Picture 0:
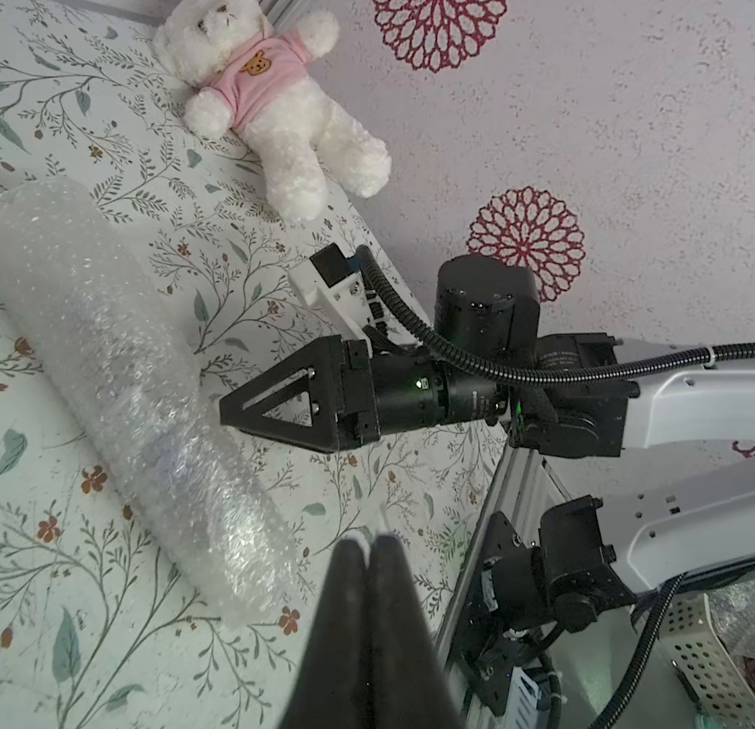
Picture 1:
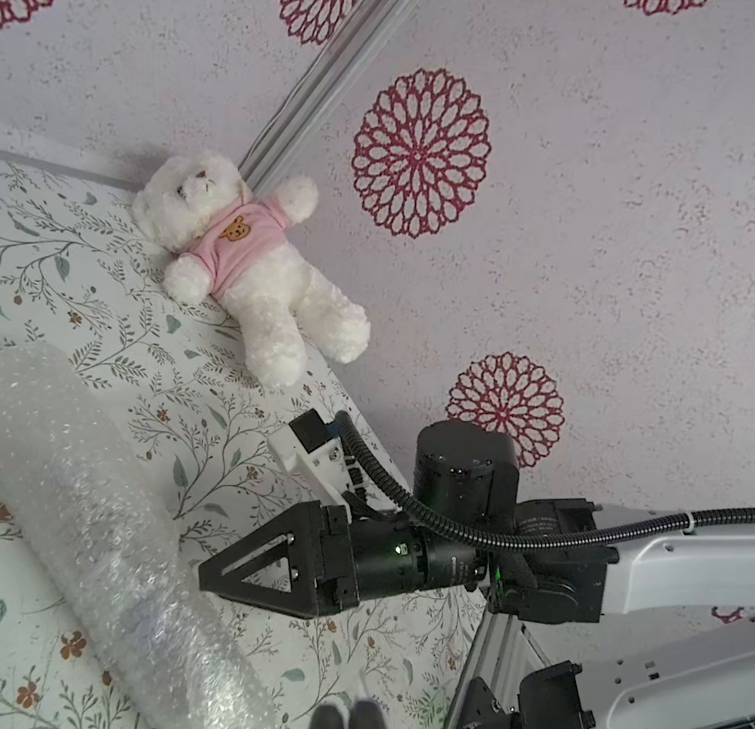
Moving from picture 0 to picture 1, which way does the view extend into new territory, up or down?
Up
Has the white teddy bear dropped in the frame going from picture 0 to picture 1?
Yes
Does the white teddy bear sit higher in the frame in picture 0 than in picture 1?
Yes
